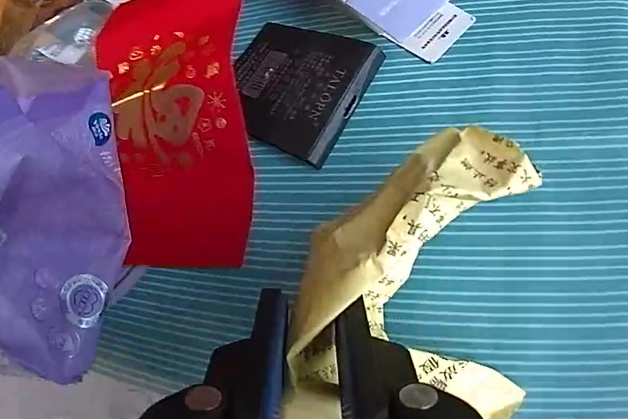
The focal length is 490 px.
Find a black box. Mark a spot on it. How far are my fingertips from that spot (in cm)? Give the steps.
Where the fingertips would meet: at (316, 307), depth ≈ 12.9 cm
Black box: at (310, 92), depth ≈ 21.2 cm
Ahead = object depth - fingertip depth = 21.2 - 12.9 = 8.3 cm
Right of the fingertips ≈ -0.2 cm
Down from the fingertips ≈ -7.1 cm
Straight-line distance = √(ahead² + right² + down²) = √(8.3² + (-0.2)² + (-7.1)²) = 10.9 cm
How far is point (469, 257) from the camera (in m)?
0.167
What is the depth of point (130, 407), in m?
0.194
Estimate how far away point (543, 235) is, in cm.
15.9
